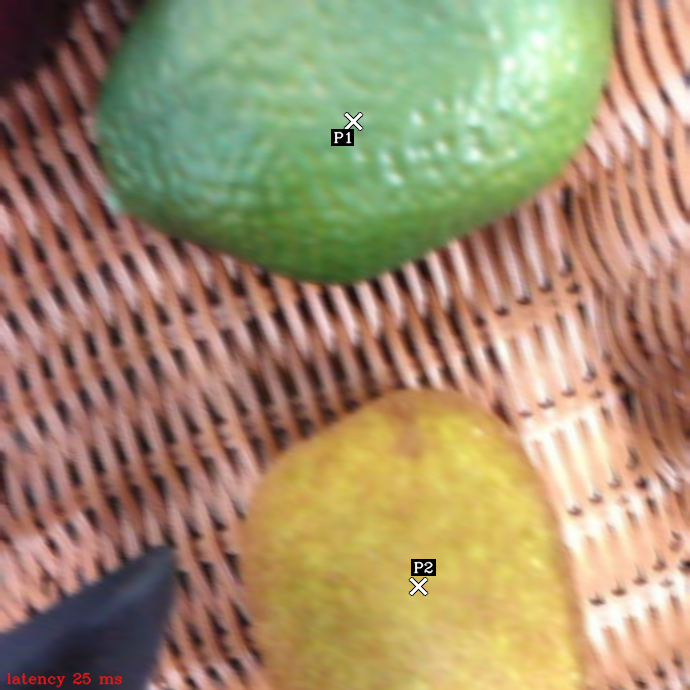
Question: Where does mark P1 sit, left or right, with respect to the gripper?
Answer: left

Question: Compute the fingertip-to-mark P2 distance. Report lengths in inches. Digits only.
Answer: 0.4

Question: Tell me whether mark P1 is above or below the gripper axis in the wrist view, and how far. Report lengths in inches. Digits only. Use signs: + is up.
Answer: 2.8

